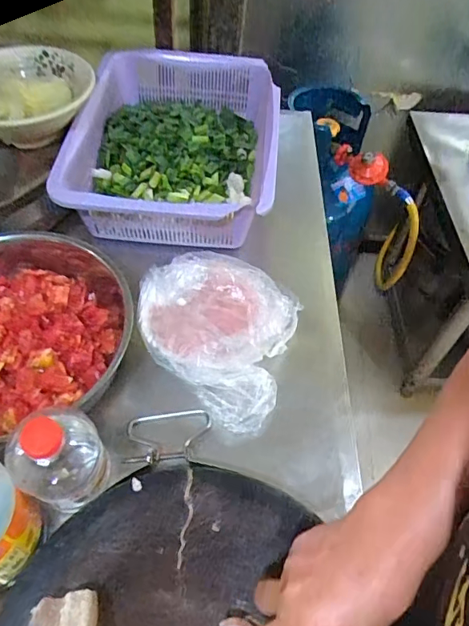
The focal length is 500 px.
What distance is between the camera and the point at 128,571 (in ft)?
1.38

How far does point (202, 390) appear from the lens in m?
0.52

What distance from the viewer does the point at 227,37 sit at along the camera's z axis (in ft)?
3.91

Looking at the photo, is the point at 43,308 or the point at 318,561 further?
the point at 43,308

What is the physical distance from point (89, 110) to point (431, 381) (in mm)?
1071

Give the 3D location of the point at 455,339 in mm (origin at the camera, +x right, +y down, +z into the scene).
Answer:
(538, 63, 1203)

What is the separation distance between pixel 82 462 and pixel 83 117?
476 millimetres

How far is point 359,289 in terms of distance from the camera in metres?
1.46

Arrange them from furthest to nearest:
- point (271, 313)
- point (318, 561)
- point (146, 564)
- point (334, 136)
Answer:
point (334, 136)
point (271, 313)
point (146, 564)
point (318, 561)

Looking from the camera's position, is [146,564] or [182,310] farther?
[182,310]

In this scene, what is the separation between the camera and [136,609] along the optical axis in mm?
406

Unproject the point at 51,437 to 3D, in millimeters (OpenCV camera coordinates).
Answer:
(-134, 91, 363)

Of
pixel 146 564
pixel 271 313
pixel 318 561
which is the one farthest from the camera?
pixel 271 313

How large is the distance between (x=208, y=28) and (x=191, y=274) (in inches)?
33.15

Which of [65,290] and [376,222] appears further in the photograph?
[376,222]

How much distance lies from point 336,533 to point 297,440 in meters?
0.19

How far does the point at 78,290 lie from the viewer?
601mm

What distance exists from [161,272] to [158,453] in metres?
0.20

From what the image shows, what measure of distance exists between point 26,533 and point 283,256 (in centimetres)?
89.4

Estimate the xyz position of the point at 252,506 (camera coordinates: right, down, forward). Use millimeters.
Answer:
(17, 178, 456)

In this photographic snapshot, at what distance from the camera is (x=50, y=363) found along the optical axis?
1.750 feet

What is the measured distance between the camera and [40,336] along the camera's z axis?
54.9 cm

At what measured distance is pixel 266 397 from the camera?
538mm
